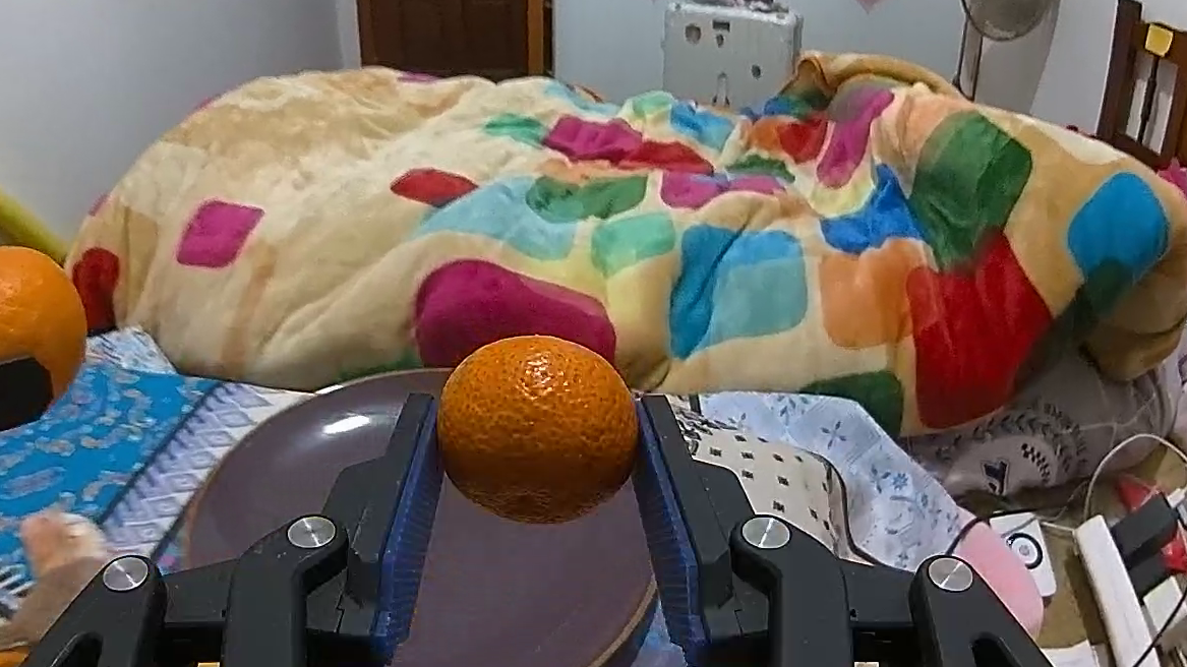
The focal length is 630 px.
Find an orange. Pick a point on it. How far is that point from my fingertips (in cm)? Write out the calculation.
Where the fingertips would meet: at (535, 436), depth ≈ 12.9 cm
Orange: at (535, 416), depth ≈ 10.0 cm
Forward = object depth - fingertip depth = 10.0 - 12.9 = -2.9 cm
Right of the fingertips ≈ 0.0 cm
Down from the fingertips ≈ -1.2 cm
Straight-line distance = √(forward² + right² + down²) = √((-2.9)² + 0.0² + (-1.2)²) = 3.1 cm
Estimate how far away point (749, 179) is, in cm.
67.8
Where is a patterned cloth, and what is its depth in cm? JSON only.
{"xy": [885, 242], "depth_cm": 51.1}
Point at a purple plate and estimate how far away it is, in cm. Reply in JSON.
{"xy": [524, 609], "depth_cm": 20.6}
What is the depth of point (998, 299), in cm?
41.5
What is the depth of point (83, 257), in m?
0.641
